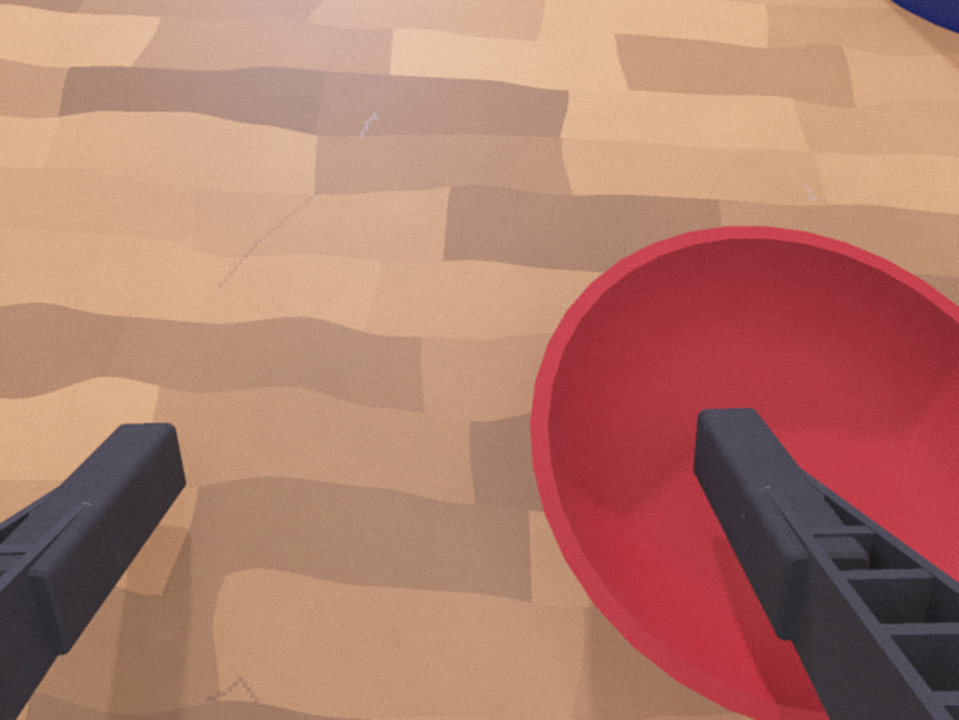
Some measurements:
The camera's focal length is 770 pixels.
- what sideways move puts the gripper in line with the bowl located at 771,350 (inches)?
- It's 2.6 in right.
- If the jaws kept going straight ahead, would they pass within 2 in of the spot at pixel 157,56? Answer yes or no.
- No.
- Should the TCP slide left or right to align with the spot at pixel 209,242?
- Confirmed: left.
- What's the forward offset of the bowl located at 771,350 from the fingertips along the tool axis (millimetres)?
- About 24 mm along the axis.
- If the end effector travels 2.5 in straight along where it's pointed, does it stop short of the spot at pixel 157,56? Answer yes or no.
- Yes.
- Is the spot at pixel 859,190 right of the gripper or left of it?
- It's right for the spot at pixel 859,190.
